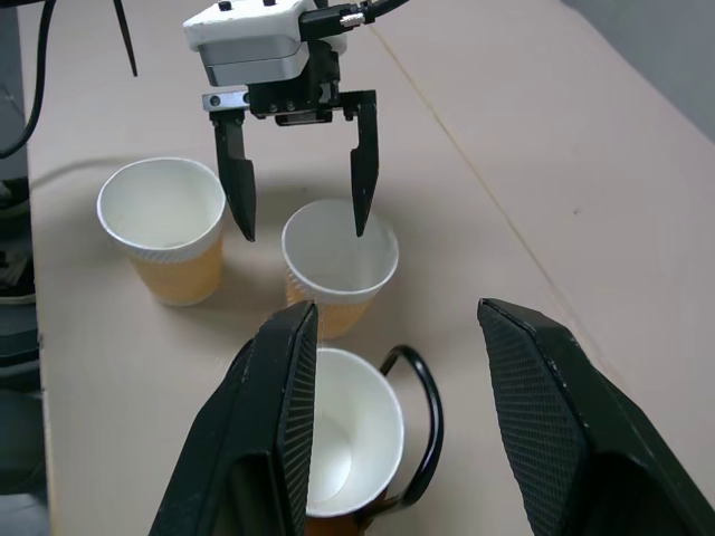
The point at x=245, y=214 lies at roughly 27.7 centimetres from the camera.
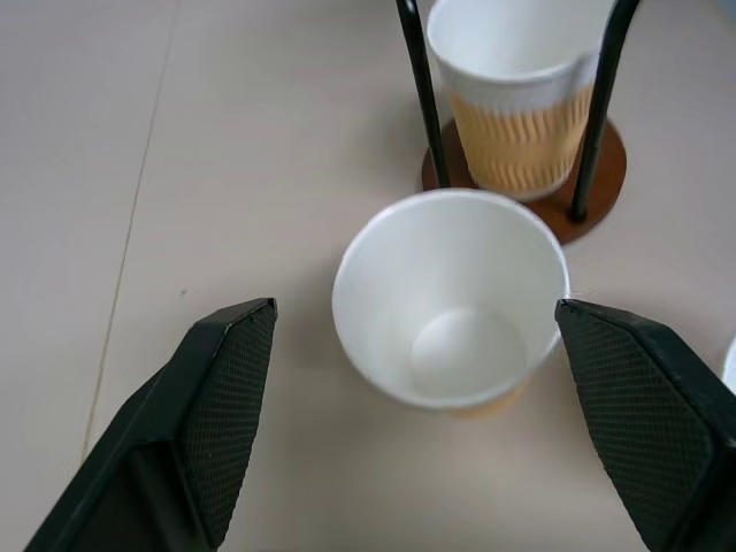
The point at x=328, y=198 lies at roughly 28.3 centimetres from the camera.
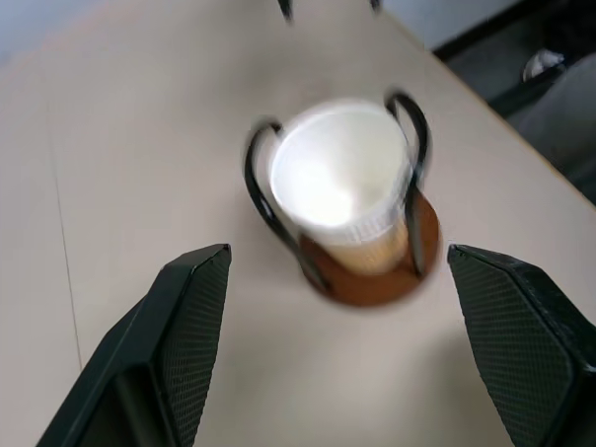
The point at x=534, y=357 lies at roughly 6.7 centimetres from the camera.
